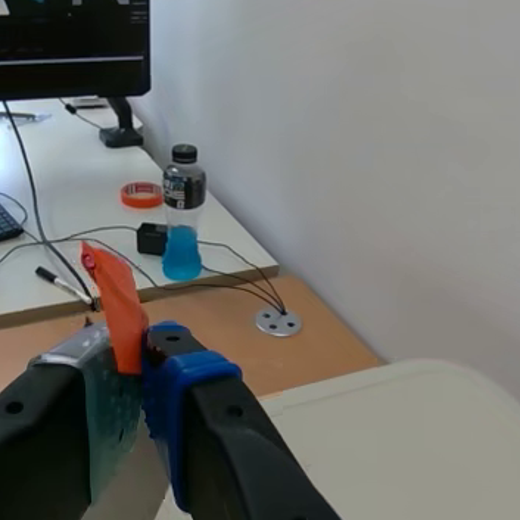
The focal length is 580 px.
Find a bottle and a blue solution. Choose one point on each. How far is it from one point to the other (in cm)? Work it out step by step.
Bottle: at (183, 178), depth: about 88.3 cm
Blue solution: at (183, 260), depth: about 99.6 cm
Gap in the image plane: about 11.0 cm
Depth gap = 99.6 - 88.3 = 11.3 cm
Distance = sqrt(gap in the image plane^2 + depth gap^2) = sqrt(11.0^2 + 11.3^2) = 15.8 cm
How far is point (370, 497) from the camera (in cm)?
39.4
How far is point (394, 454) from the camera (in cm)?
42.4
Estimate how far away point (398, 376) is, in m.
0.492
